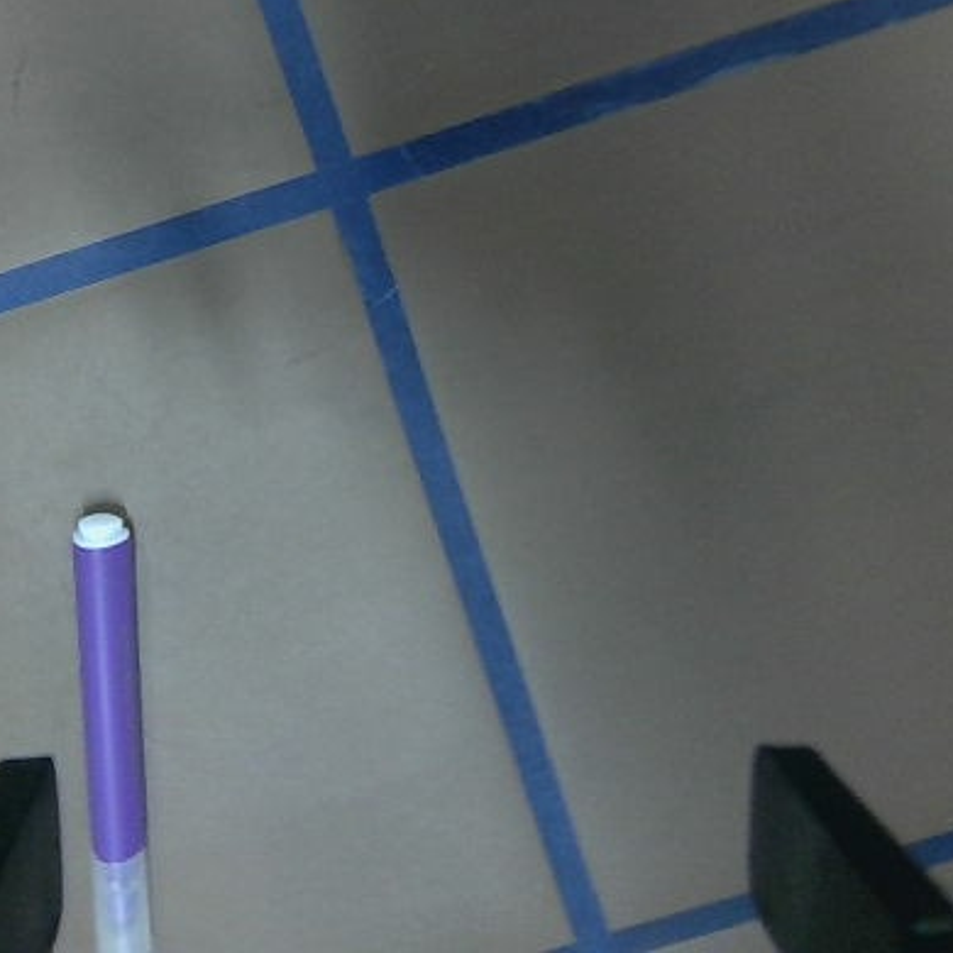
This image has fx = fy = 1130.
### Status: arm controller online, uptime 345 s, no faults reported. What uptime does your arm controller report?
My arm controller reports an uptime of 345 s.

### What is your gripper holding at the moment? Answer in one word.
Nothing

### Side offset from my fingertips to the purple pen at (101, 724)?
7.0 centimetres to the left

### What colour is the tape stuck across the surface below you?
Blue

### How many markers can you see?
Just one

